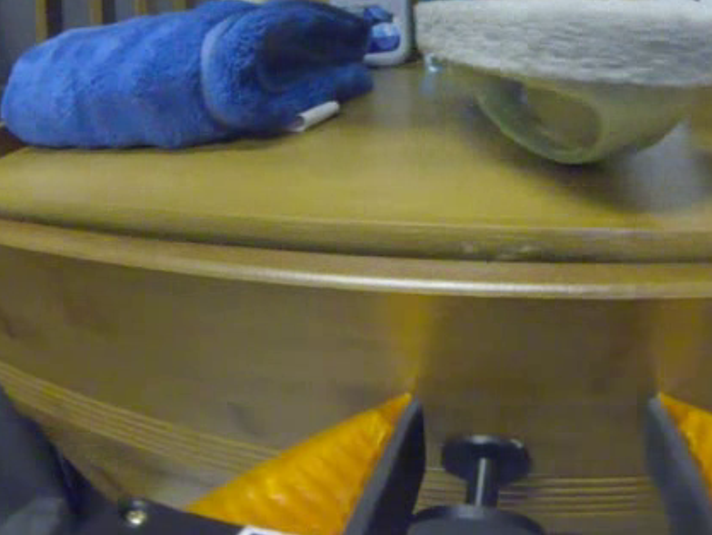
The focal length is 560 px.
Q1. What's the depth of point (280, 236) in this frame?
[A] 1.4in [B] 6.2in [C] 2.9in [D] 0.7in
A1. [B] 6.2in

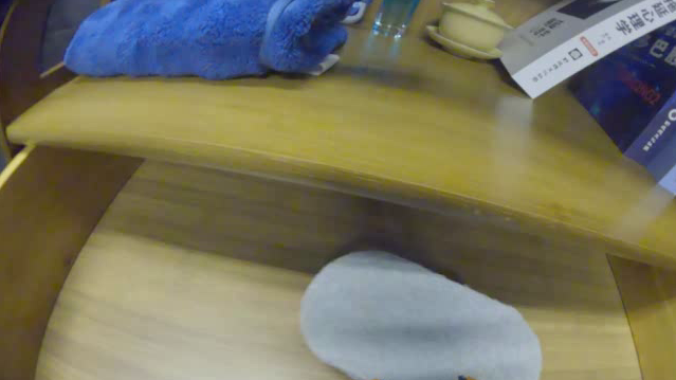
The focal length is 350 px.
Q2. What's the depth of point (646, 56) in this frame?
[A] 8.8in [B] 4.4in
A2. [A] 8.8in

